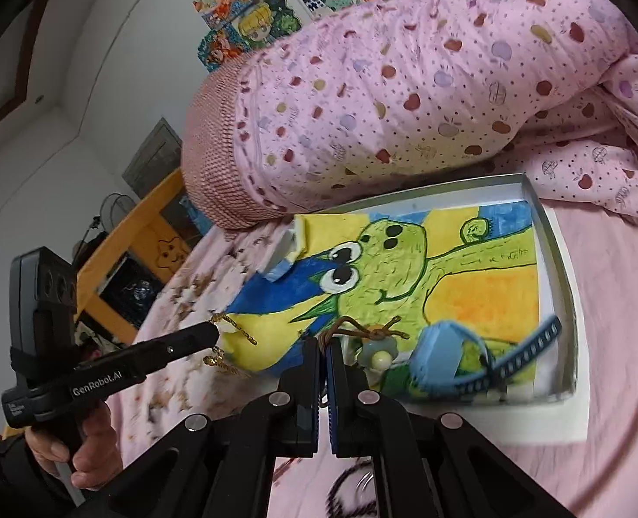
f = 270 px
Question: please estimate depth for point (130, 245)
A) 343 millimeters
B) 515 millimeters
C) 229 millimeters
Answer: B

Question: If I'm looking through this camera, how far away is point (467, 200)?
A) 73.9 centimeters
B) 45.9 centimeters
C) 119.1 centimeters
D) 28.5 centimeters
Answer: D

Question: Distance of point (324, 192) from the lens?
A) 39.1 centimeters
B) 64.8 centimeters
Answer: A

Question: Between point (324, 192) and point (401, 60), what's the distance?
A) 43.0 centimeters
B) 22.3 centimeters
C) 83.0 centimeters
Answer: B

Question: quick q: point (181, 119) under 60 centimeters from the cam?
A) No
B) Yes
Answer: A

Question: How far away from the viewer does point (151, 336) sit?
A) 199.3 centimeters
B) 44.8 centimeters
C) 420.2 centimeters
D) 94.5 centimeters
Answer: B

